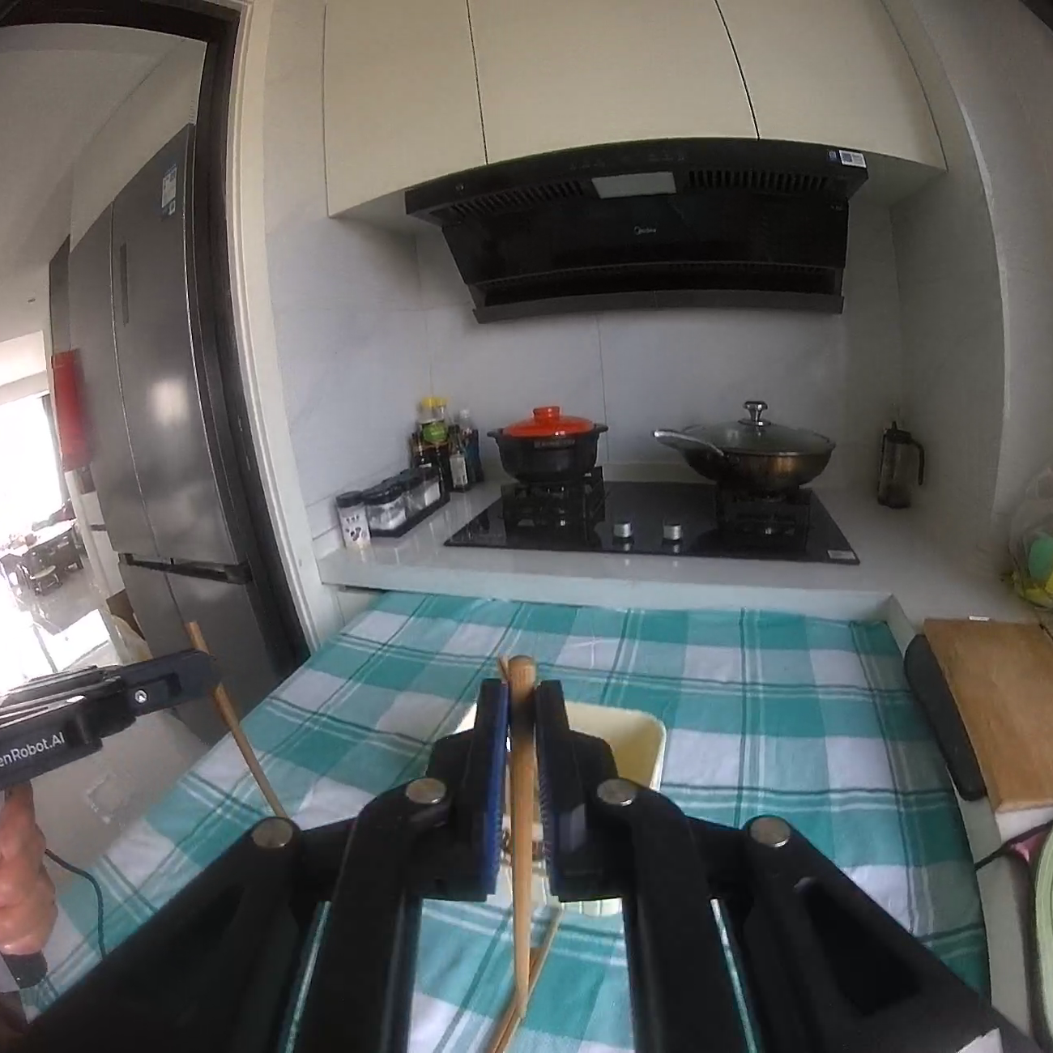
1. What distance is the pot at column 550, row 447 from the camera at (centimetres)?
The depth is 93.6 centimetres.
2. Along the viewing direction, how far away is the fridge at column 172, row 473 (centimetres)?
The fridge at column 172, row 473 sits about 94.7 centimetres away.
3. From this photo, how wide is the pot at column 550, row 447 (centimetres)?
Approximately 21.4 centimetres.
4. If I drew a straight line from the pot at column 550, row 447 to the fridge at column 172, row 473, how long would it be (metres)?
Around 0.869 metres, point to point.
